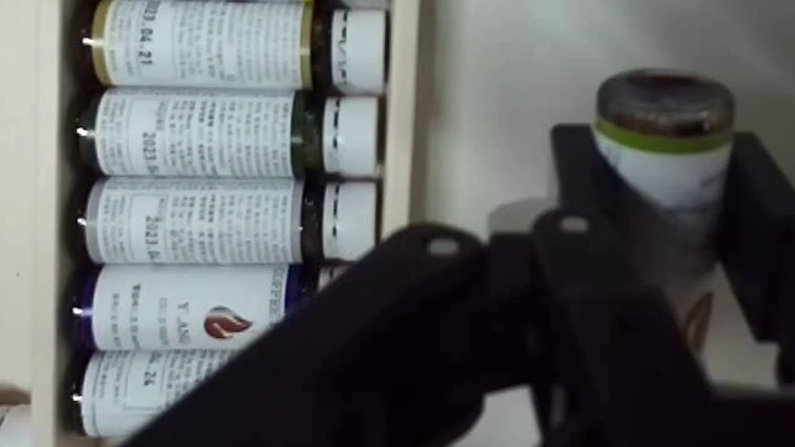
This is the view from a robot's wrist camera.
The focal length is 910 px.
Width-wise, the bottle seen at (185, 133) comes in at 23 millimeters.
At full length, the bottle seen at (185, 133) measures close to 80 millimeters.
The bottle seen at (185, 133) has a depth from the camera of 240 millimeters.
